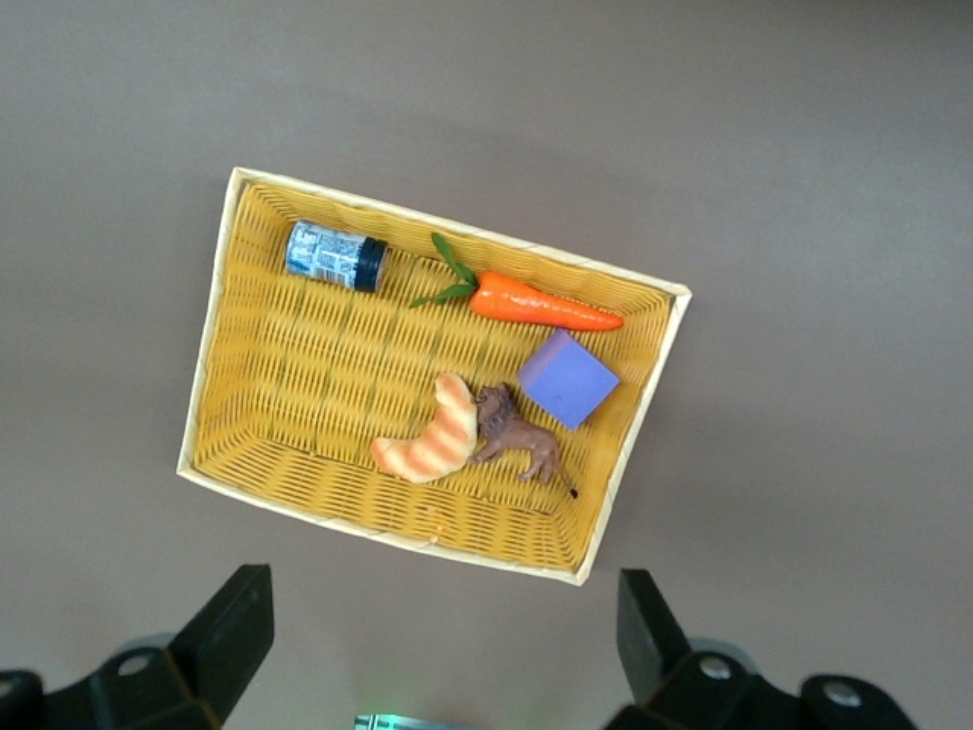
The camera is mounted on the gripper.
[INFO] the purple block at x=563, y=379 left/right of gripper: Right.
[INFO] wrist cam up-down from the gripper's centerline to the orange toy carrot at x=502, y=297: Up 7.9 cm.
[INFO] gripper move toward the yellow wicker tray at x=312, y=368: Left 15.6 cm; up 1.2 cm; forward 40.4 cm.
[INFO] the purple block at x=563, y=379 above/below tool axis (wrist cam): Up 1.0 cm.
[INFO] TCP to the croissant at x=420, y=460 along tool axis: 38.2 cm.
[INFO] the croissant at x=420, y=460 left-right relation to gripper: Left.
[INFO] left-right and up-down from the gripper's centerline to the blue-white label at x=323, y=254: Left 12.6 cm; up 11.5 cm.
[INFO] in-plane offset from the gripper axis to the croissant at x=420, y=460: Left 5.1 cm; down 7.1 cm.
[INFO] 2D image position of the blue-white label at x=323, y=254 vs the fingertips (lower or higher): Higher.
